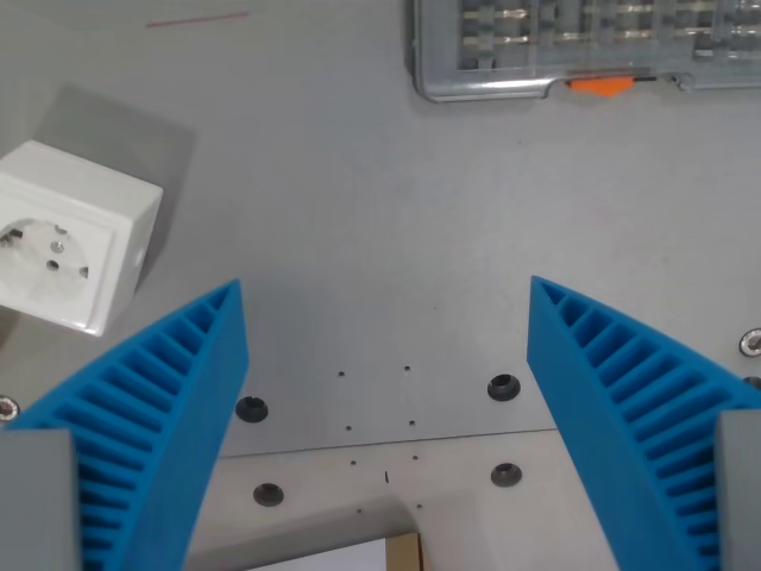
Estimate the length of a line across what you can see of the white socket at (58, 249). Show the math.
True size ~ 7.4 cm
Endpoints: (38, 317), (87, 160)
Apparent size = sqrt((87 - 38)**2 + (317 - 160)**2) = 164 px
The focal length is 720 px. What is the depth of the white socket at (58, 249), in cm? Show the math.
Depth = focal length * true size / apparent size = 720 * 7.4 / 164 = 32.5 cm
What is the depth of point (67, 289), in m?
0.317
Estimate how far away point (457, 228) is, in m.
0.354
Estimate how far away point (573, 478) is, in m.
0.424
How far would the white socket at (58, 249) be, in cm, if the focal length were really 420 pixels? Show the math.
Depth = focal length * true size / apparent size = 420 * 7.4 / 164 = 19.0 cm
